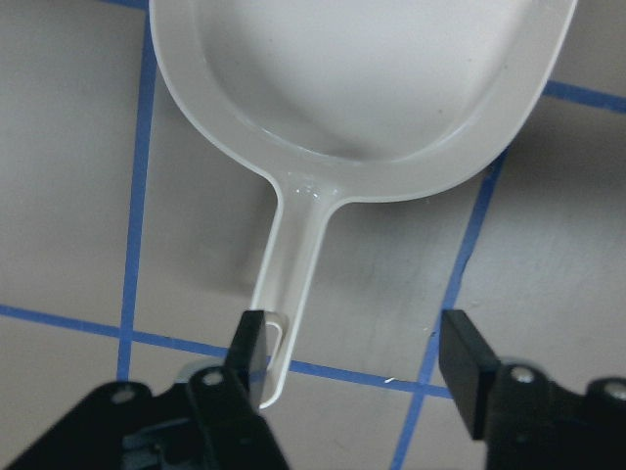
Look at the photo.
Input: From where this photo was taken, how far away is pixel 328,362? Round it.
Output: It's roughly 13 inches from the lens.
Input: Tell me the distance from the viewpoint to pixel 90,150. Round it.
Output: Depth: 12 inches.
Input: How far back from the lens is pixel 521,147? Round it.
Output: I'd estimate 12 inches.
Input: Depth reading at pixel 490,209? Round it.
Output: 12 inches from the camera.
